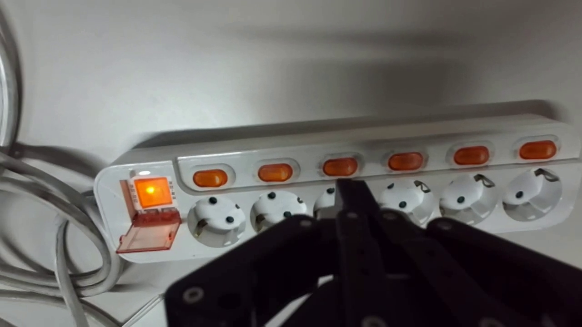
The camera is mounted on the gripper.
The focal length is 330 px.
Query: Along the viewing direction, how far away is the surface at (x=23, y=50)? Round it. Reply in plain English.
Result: The camera sees the surface at (x=23, y=50) at a depth of 9 in.
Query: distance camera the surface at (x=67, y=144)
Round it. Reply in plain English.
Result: The depth of the surface at (x=67, y=144) is 10 in.
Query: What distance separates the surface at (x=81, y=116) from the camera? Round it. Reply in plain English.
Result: From where the picture was taken, the surface at (x=81, y=116) is about 9 in away.
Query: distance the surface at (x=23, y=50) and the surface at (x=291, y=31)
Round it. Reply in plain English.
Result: The segment joining the surface at (x=23, y=50) and the surface at (x=291, y=31) has a length of 7 in.
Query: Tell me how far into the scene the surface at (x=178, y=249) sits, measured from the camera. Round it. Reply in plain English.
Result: The z-distance from the camera to the surface at (x=178, y=249) is 9 in.
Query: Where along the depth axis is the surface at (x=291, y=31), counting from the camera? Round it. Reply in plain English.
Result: Measured from the camera, the surface at (x=291, y=31) is 9 in away.
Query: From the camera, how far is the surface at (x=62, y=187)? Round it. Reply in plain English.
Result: Looking through the camera, the surface at (x=62, y=187) is about 9 in away.
